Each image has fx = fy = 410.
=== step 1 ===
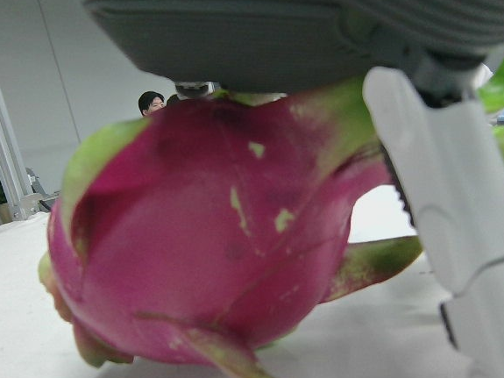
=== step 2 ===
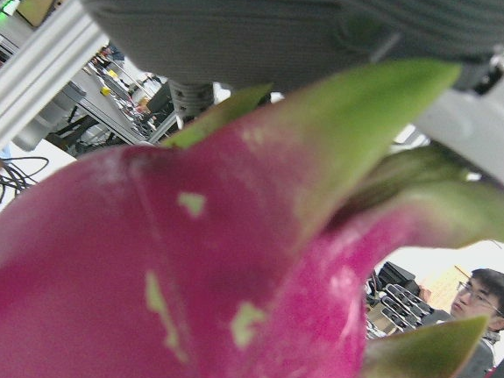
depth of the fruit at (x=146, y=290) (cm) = 7.7
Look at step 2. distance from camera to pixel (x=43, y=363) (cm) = 7.4
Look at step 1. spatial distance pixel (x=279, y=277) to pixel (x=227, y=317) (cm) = 1.9
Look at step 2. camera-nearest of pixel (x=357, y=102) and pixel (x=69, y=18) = pixel (x=357, y=102)
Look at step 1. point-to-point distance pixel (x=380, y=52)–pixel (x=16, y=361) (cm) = 23.2
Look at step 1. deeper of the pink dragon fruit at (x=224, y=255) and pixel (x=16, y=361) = pixel (x=16, y=361)
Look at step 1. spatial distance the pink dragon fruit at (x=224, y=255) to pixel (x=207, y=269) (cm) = 0.6
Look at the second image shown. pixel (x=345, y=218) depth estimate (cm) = 10.0
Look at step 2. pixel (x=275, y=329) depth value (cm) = 8.3
